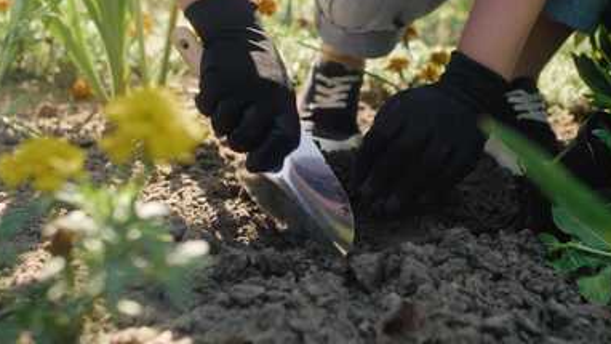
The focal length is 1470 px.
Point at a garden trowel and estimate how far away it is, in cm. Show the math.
Pixel: (295, 180)
Edges: (173, 32), (349, 250)
Size in pixels = sqrt((349 - 173)**2 + (250 - 32)**2) = 280 px
Physical size ~ 25.3 cm
Distance from the camera = focal length * physical size / size in pixels = 1470 * 25.3 / 280 = 132.8 cm
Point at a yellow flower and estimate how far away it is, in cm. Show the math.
Pixel: (151, 128)
Edges: (111, 122), (203, 133)
Size in pixels = sqrt((203 - 111)**2 + (133 - 122)**2) = 93 px
Physical size ~ 6.3 cm
Distance from the camera = focal length * physical size / size in pixels = 1470 * 6.3 / 93 = 99.6 cm
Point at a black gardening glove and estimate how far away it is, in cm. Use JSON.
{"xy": [243, 82], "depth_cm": 135.1}
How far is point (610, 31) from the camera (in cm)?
167.4
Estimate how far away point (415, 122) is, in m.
1.362
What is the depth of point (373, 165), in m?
1.411
